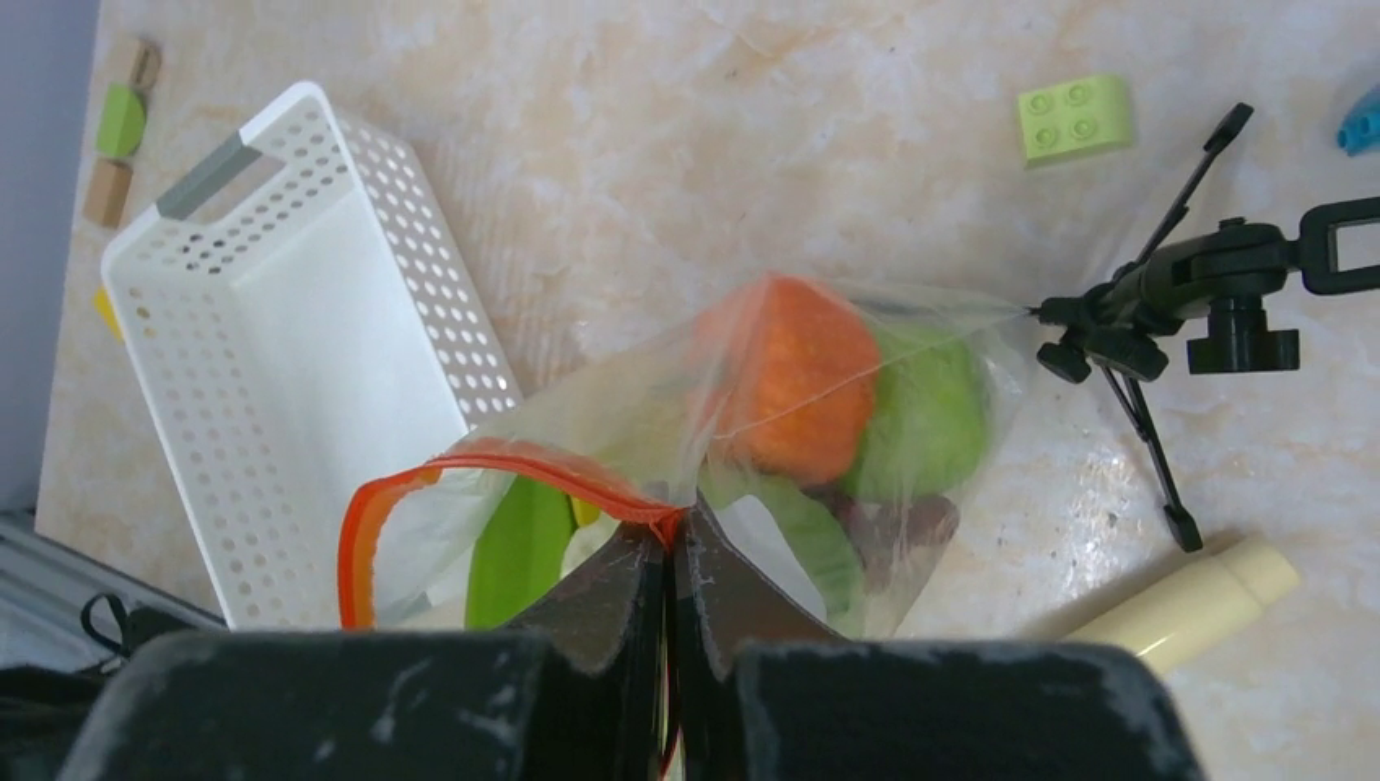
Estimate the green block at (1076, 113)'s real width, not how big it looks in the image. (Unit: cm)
3

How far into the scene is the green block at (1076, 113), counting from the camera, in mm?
323

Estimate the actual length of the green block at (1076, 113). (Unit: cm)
5

